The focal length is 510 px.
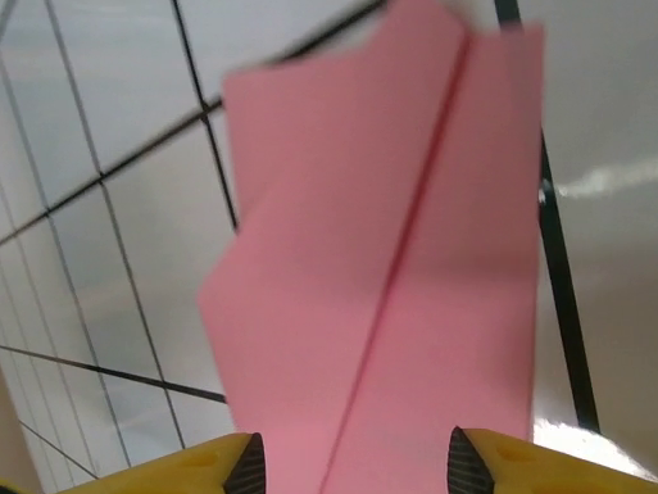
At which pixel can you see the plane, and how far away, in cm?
[385, 279], 12.0 cm

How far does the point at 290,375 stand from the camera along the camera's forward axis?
0.522 ft

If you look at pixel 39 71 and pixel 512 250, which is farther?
pixel 39 71

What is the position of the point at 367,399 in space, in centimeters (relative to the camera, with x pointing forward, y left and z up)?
(13.6, -1.0, -4.1)

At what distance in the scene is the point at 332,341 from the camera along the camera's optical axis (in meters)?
0.14

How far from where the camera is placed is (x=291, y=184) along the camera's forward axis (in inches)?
5.39

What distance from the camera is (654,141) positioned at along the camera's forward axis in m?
0.07

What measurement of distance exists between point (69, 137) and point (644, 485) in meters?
0.26

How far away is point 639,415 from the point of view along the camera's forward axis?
0.275ft

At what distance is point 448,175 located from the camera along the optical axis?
0.10 m

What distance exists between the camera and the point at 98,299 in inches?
11.10

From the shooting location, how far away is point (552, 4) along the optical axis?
8.0 cm

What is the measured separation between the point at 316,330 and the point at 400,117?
0.217ft

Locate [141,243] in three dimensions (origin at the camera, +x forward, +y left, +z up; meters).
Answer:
(0.219, 0.080, 0.002)

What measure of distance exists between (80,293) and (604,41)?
0.30 m

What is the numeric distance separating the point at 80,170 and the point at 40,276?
5.90 inches

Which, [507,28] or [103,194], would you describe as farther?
[103,194]

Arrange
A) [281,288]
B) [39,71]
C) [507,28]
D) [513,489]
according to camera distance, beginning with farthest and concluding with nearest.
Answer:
[39,71] > [281,288] > [507,28] > [513,489]
